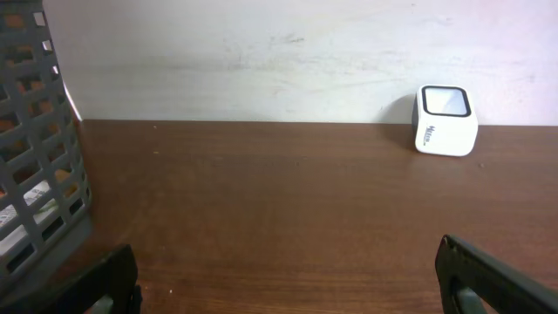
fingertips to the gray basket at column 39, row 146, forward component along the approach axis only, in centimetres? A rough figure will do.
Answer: 16
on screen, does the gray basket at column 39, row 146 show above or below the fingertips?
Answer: Above
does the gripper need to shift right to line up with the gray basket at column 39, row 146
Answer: Nope
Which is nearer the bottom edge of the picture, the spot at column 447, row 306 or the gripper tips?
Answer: The spot at column 447, row 306
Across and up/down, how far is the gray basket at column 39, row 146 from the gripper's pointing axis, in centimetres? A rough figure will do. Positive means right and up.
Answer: [-22, -3]
